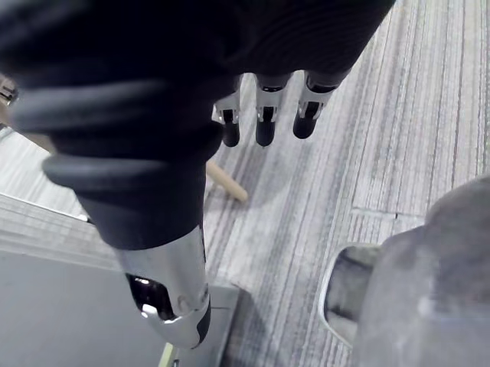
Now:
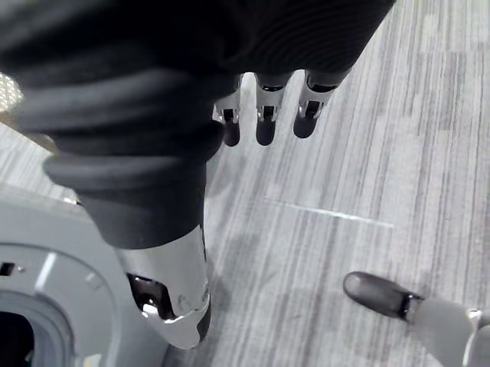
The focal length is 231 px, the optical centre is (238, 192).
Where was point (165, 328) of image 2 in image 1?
on the gripper
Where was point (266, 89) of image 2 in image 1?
on the gripper
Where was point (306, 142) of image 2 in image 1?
[427, 106]
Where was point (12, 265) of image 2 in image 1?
out of view
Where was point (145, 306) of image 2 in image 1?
on the gripper
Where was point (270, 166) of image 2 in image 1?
[359, 152]
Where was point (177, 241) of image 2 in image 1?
on the gripper
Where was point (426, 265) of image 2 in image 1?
out of view
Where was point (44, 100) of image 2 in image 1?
on the gripper
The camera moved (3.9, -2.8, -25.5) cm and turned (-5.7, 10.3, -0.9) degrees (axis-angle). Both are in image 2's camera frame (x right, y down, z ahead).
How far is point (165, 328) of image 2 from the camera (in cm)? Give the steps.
In image 1: it moves with the camera, so can't triangulate
Depth by eye ≈ 5.8 cm
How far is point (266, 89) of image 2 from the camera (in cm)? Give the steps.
In image 1: it moves with the camera, so can't triangulate
Depth by eye ≈ 11.7 cm
